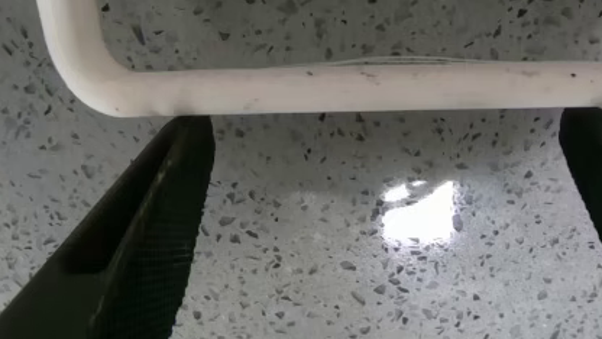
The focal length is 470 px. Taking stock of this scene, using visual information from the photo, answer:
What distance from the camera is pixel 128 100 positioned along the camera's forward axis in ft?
0.365

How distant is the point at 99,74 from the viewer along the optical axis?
0.371 ft

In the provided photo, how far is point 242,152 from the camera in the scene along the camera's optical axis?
0.151 meters

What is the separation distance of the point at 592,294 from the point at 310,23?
0.132 metres

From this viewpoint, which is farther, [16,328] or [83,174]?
[83,174]

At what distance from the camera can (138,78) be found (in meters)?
0.112

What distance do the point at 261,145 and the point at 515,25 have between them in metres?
0.085

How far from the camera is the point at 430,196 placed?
0.487 feet

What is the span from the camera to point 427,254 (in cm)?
15.5

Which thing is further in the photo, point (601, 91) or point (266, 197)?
point (266, 197)

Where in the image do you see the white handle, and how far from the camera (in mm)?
(372, 81), 103 mm

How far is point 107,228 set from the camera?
3.30 inches

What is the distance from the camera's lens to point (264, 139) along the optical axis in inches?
5.84

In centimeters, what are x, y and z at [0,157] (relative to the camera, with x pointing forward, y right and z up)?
(16.0, -9.6, 0.4)

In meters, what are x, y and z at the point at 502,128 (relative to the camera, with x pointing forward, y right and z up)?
(0.139, 0.063, 0.013)

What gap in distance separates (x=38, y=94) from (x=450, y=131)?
0.128 meters

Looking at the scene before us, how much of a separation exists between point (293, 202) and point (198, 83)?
5.9 centimetres

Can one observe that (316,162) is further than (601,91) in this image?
Yes
